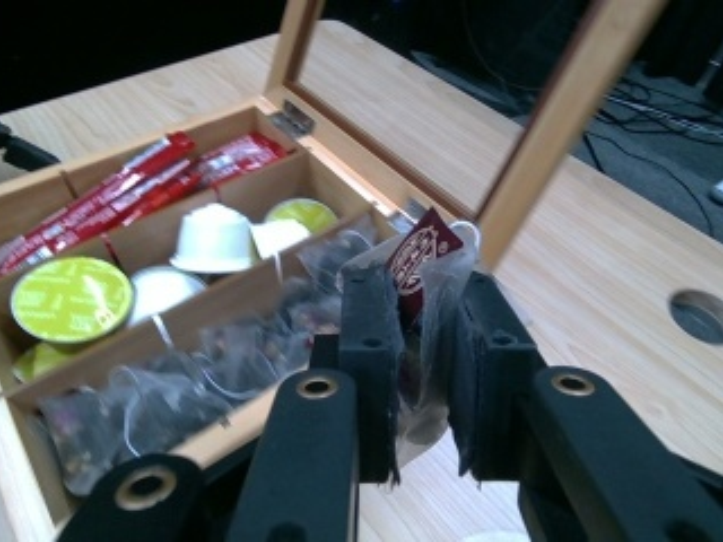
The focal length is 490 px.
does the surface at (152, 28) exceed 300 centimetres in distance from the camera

No.

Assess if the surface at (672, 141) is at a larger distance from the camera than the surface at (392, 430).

Yes.

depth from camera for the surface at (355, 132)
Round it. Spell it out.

Thirty-two centimetres.

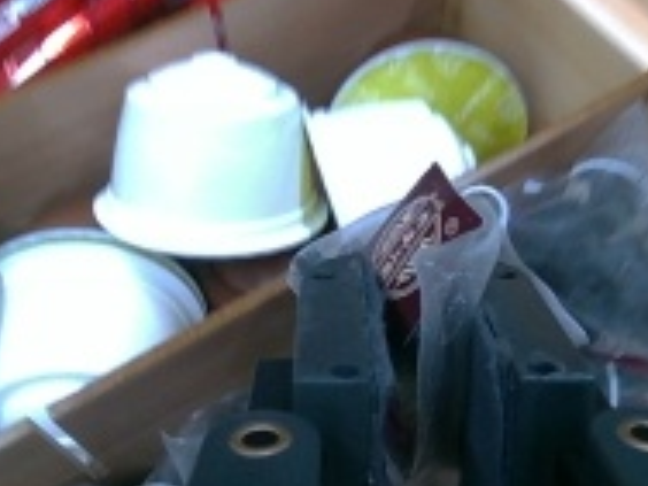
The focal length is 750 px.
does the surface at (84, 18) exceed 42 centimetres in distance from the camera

No.

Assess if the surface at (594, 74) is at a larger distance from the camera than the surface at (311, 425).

Yes.

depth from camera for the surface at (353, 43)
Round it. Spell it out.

Twenty centimetres.

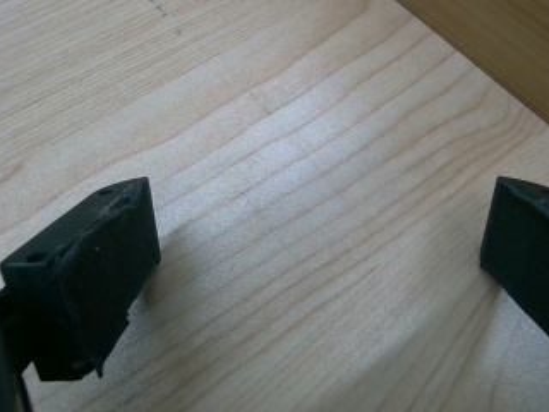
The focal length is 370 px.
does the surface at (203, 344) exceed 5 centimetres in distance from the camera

Yes.

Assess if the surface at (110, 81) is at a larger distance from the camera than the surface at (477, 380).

Yes.

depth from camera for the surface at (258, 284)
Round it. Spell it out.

Ten centimetres.

